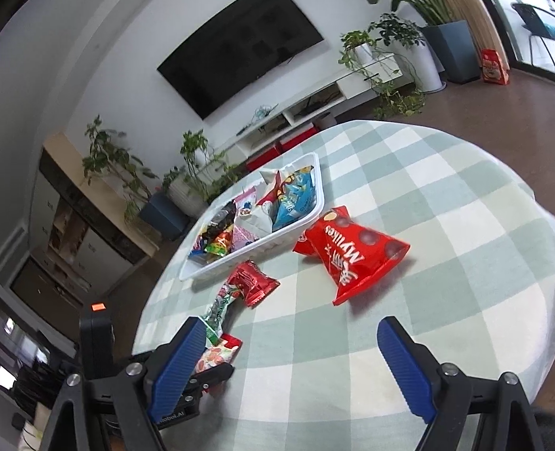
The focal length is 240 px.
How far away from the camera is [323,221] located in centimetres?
22.1

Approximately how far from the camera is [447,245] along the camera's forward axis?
0.550 ft

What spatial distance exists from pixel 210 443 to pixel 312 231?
0.775 ft

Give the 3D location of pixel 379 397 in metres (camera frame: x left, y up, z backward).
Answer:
(-0.066, -0.112, -0.120)

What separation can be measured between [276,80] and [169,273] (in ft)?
6.457

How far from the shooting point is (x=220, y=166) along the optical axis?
6.946ft

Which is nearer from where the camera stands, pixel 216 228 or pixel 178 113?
pixel 216 228

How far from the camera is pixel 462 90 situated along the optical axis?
4.044 feet

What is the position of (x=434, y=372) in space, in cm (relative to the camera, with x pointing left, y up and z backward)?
(-5.3, -4.8, -5.8)

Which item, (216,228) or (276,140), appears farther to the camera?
(276,140)

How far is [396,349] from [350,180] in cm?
28.1

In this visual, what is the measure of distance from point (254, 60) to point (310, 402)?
225.4cm

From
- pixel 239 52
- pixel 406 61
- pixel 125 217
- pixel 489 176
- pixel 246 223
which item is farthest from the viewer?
pixel 125 217

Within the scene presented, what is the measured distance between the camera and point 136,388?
0.056 metres

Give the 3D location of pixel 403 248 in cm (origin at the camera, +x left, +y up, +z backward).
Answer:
(-10.0, -1.7, -17.5)

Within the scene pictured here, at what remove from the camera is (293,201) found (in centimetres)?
32.1

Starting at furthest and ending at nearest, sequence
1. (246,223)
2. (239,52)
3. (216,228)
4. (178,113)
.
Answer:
(178,113)
(239,52)
(216,228)
(246,223)

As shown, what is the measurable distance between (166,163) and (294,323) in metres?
2.617

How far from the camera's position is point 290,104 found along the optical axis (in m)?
1.776

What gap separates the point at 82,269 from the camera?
3301 mm

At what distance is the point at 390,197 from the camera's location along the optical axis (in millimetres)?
254

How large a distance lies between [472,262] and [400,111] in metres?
1.731

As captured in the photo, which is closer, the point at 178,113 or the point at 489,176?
the point at 489,176
